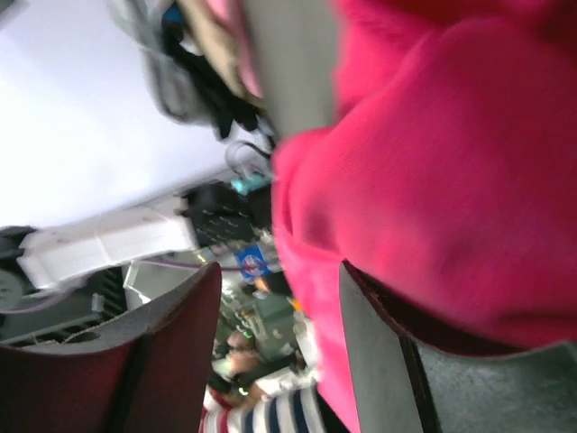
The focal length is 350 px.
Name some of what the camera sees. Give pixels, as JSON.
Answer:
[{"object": "blurred magenta cloth", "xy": [451, 171]}]

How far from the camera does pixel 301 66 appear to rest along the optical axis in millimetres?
227

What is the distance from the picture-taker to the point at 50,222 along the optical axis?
771 mm

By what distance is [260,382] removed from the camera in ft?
3.41

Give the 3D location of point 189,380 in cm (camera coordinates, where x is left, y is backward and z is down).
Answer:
(2.7, -9.7, 4.4)

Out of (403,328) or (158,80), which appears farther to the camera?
(158,80)

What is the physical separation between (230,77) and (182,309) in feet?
1.10

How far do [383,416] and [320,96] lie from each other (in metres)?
0.18

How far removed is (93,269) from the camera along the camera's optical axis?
0.44 meters

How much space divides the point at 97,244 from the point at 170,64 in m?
0.23

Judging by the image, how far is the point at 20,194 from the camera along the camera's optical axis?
0.69 metres

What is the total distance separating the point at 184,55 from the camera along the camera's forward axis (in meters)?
0.36

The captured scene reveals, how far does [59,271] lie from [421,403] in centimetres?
47.3

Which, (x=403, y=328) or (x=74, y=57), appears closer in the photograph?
(x=403, y=328)

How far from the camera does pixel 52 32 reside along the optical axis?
50.4 centimetres

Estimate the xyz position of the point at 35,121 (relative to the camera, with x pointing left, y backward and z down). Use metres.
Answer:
(0.428, -0.592, -0.166)

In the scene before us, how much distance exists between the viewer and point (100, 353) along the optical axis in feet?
0.18

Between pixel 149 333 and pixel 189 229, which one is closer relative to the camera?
pixel 149 333
